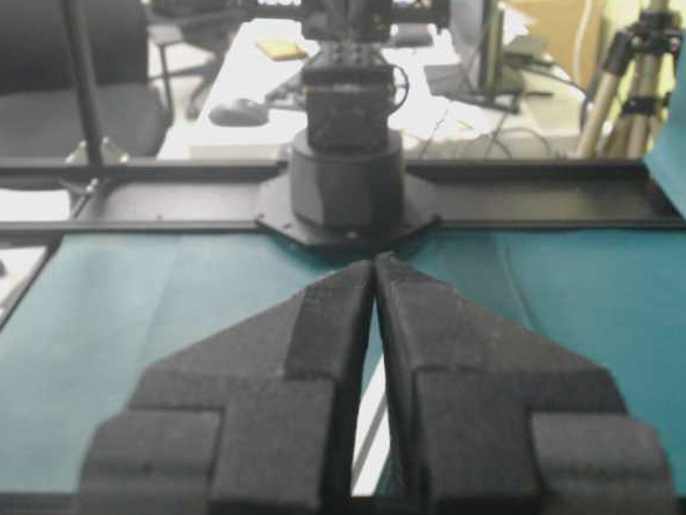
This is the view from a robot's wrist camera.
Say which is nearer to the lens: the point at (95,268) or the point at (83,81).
the point at (95,268)
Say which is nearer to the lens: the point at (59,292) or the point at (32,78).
the point at (59,292)
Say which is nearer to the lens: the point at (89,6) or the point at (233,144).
the point at (233,144)
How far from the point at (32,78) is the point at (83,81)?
about 1.053 m
